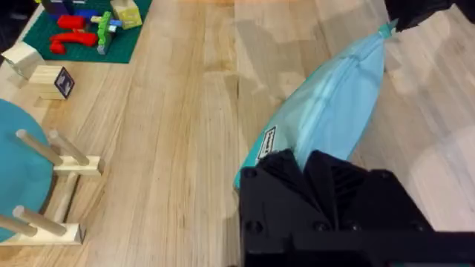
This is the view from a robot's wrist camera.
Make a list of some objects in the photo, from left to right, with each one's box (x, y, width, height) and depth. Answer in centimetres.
1. teal plate: [0, 99, 53, 143]; 23.6 cm
2. wooden block: [0, 223, 84, 23]; 23.0 cm
3. wooden block: [1, 42, 45, 37]; 32.6 cm
4. green toy brick: [23, 0, 128, 63]; 37.8 cm
5. wooden block: [28, 65, 47, 34]; 30.9 cm
6. red toy block: [50, 33, 48, 20]; 36.8 cm
7. wooden block: [53, 156, 50, 21]; 26.7 cm
8. red toy block: [57, 15, 29, 15]; 37.4 cm
9. blue toy brick: [74, 10, 25, 12]; 37.9 cm
10. wooden block: [111, 0, 31, 30]; 37.8 cm

